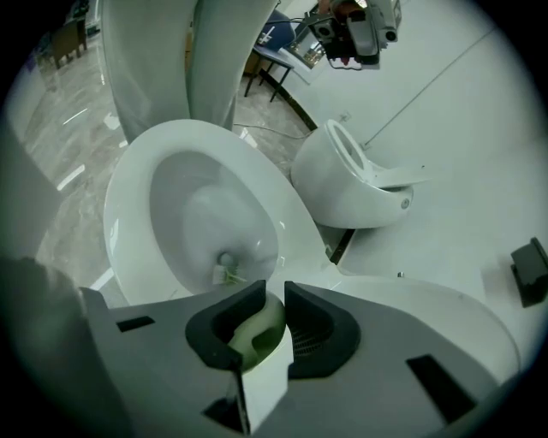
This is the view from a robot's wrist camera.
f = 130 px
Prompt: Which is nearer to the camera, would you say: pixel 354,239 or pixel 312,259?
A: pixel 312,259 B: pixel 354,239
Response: A

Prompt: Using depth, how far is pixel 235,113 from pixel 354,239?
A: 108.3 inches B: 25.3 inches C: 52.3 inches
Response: C

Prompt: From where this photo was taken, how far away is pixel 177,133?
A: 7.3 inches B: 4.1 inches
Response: A

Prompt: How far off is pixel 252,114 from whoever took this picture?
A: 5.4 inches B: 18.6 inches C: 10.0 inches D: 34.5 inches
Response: D

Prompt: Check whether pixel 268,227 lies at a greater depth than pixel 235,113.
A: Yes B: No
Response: B

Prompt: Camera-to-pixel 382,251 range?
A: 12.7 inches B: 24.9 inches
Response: B

